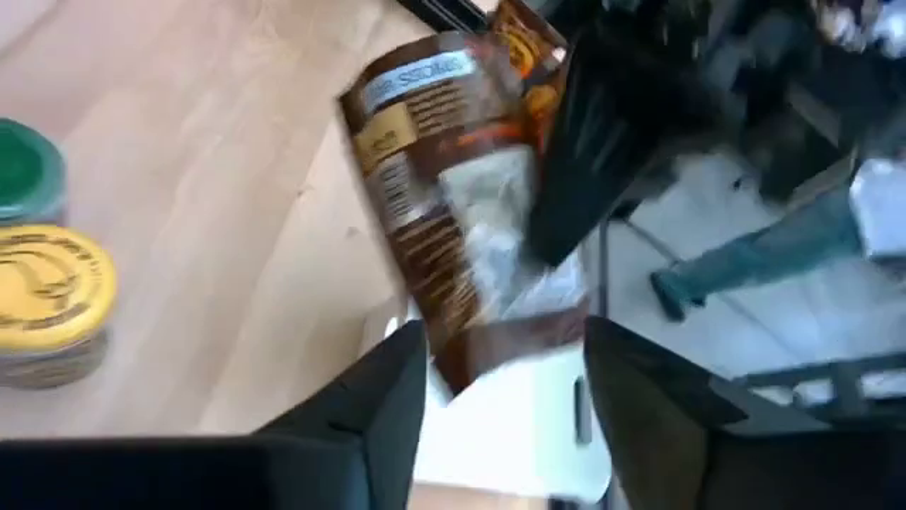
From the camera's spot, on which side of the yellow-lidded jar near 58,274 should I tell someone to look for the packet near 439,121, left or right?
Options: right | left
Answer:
right
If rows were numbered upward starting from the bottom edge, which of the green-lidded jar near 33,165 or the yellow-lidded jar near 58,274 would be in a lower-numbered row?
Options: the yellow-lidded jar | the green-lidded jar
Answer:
the yellow-lidded jar
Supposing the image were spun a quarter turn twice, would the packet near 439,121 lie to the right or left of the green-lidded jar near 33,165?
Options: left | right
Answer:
left
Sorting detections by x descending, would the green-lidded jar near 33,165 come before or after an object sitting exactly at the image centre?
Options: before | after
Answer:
after
